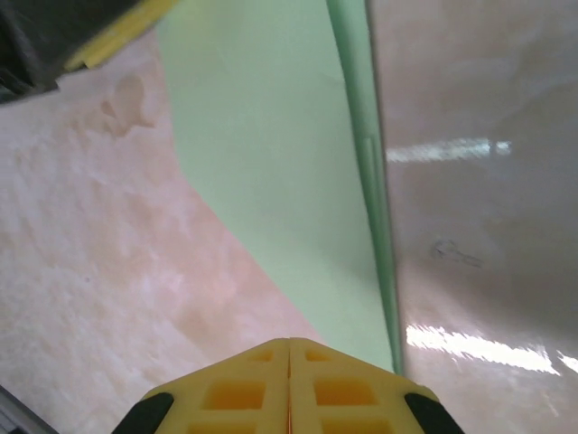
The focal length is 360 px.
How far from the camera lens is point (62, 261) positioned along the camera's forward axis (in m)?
0.254

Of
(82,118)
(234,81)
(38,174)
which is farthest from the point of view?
(38,174)

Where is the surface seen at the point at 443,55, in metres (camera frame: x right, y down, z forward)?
(0.041, -0.043, 0.093)

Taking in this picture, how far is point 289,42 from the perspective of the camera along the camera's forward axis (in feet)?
0.382

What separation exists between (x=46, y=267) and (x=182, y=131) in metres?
0.200

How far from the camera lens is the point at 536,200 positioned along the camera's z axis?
3.46 inches

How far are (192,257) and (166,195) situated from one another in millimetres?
32

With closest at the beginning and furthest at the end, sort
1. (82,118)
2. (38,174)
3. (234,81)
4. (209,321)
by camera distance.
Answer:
(234,81), (209,321), (82,118), (38,174)

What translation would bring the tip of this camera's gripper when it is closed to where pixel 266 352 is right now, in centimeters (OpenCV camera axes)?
(-0.6, -0.5, -1.2)

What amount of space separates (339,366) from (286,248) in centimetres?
6.7

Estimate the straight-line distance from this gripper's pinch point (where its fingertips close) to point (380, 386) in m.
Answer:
0.032

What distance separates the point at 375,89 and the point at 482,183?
0.040m

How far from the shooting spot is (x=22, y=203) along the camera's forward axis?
0.275 metres

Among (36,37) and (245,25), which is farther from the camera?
(245,25)

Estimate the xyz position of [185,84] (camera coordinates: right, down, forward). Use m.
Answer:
(-0.043, -0.057, 0.148)

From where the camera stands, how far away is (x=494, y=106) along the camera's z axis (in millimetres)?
89

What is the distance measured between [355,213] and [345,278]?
0.078 ft

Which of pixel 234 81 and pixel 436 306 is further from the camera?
pixel 234 81

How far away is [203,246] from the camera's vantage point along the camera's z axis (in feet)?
0.534

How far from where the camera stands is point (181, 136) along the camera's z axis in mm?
155

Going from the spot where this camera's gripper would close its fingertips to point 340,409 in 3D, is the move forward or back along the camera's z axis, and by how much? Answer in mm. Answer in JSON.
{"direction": "back", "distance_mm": 35}

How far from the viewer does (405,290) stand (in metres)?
0.112

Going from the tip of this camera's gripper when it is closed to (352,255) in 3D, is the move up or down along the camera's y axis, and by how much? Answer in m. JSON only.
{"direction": "up", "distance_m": 0.024}

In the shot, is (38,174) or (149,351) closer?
(149,351)

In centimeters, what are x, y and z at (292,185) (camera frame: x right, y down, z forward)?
(0.1, -1.3, 12.8)

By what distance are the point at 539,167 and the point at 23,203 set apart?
326mm

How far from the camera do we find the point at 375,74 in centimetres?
10.4
